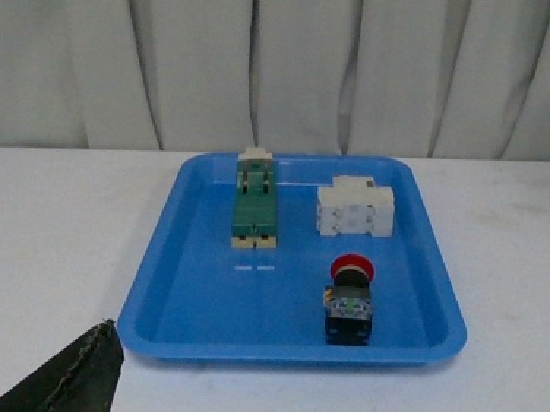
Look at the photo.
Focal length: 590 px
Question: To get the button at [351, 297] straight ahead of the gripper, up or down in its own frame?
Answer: Down

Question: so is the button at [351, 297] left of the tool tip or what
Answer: No

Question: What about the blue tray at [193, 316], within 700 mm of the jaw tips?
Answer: Yes

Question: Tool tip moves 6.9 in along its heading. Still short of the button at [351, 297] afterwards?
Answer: Yes

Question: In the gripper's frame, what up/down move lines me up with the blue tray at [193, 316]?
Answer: Down 257 mm

